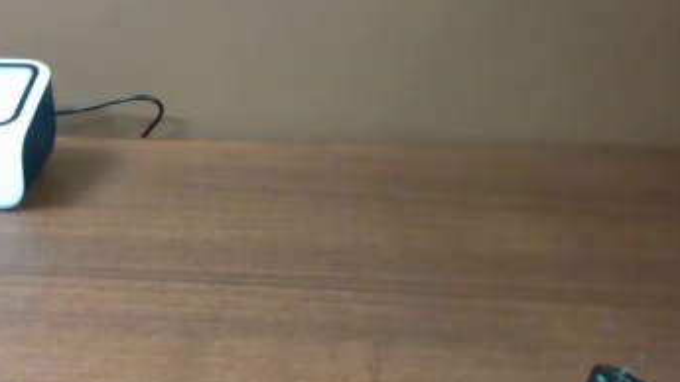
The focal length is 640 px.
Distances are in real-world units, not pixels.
[request] Any idea how far point x=304, y=12 is from point x=511, y=270? A rough figure will do.
[reply] 29 cm
[request] Distance, point x=679, y=172 to point x=95, y=81? A rough figure will do.
[reply] 55 cm
[request] So how far away from us is point x=95, y=81 in this picture? A rough figure will do.
[reply] 60 cm
[request] Which is further into the scene, point x=511, y=270 or point x=357, y=154?
[reply] Point x=357, y=154
[request] how far is point x=136, y=170 from point x=156, y=186 in real life
A rough figure will do.
[reply] 4 cm
[request] Check: point x=304, y=12 nearer than 30 cm to camera?
[reply] No
